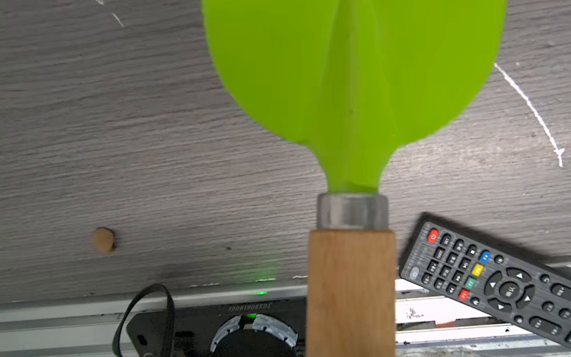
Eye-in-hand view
> closest to cam between the surface at (x=4, y=253) and the surface at (x=498, y=81)?
the surface at (x=498, y=81)
> closest to cam between the surface at (x=187, y=67) and the surface at (x=286, y=124)?
the surface at (x=286, y=124)
> Please estimate how far the surface at (x=222, y=157) lies from the surface at (x=4, y=253).
about 17.9 centimetres
> Give me the range from the camera to the surface at (x=222, y=157).
about 21.0 centimetres
> Depth reading at the surface at (x=191, y=138)?
about 20.9 centimetres
> From the surface at (x=187, y=67), how far is the surface at (x=498, y=81)?
about 16.8 centimetres
